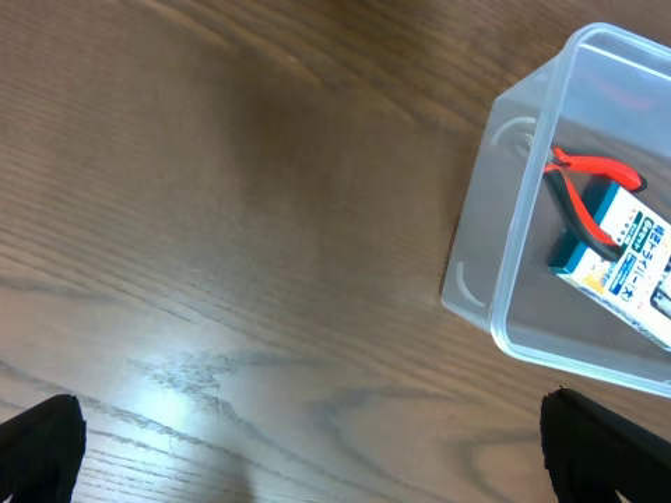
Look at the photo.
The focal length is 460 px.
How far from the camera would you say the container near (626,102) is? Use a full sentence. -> The depth of the container is 30.4 cm.
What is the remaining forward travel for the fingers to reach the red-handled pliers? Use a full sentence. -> The gripper's remaining advance to be level with the red-handled pliers is 26.3 cm.
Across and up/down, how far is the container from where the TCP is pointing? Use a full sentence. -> For the TCP to aim directly at the container, the required in-plane correction is 20.2 cm to the right and 2.9 cm up.
